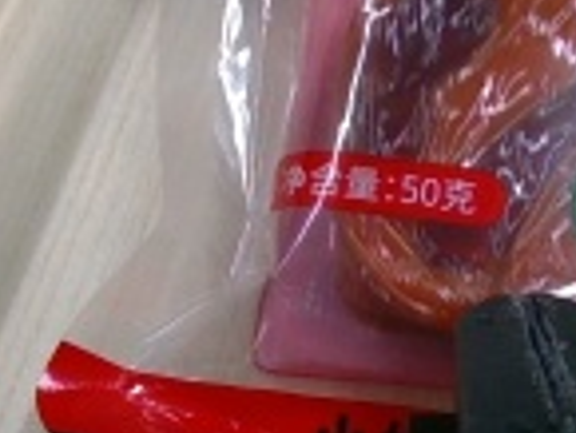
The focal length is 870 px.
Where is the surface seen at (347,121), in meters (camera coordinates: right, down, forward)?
(0.008, -0.012, 0.113)

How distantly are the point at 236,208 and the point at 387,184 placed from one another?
0.108 ft

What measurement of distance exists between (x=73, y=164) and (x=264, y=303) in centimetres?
4.2

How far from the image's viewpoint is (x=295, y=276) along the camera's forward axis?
111 millimetres

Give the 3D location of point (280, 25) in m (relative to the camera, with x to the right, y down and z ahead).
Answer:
(-0.001, -0.030, 0.143)

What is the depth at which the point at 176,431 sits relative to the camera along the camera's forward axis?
106 millimetres

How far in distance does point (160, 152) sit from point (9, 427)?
4.5cm

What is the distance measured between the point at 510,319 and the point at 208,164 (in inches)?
2.49

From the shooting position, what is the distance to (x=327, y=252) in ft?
0.358

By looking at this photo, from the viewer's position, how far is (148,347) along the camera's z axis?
125 mm

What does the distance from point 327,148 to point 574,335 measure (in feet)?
0.137

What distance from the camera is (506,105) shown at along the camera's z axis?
0.110 metres

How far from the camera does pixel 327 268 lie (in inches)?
4.31

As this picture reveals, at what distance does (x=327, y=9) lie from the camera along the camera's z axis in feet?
0.408

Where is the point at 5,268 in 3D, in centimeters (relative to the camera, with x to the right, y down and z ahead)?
(-3.9, 0.8, 13.2)

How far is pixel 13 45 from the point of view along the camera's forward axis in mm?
149

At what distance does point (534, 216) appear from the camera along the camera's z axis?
0.326ft
